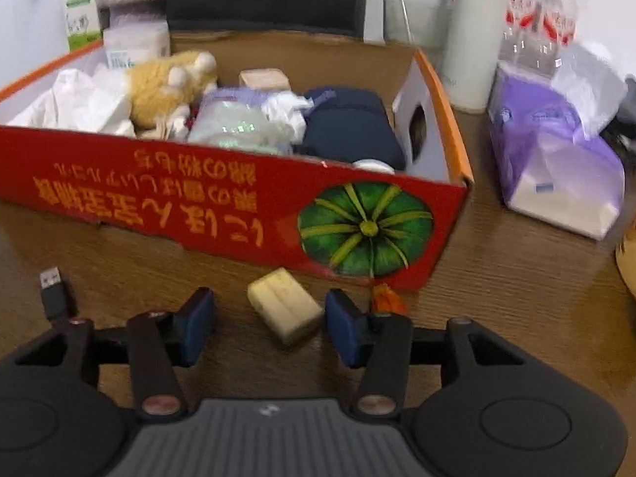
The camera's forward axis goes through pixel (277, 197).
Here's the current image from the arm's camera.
Using the camera axes x right, y down, z forward, what are the x, y, z coordinates of the plush toy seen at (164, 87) in centimeters?
(-8.8, -9.8, 27.8)
